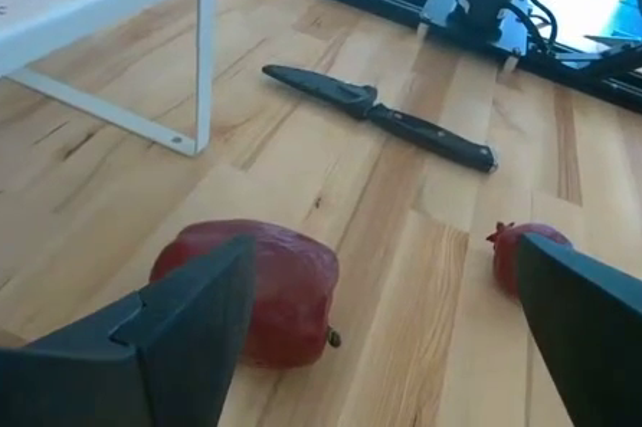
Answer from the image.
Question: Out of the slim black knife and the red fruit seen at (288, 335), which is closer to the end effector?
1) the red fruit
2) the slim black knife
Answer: 1) the red fruit

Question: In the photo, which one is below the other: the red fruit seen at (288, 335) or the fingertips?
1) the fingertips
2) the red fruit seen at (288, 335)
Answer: 2) the red fruit seen at (288, 335)

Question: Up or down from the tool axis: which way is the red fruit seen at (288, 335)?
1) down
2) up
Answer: 1) down

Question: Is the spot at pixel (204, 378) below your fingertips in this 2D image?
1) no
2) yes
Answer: 2) yes

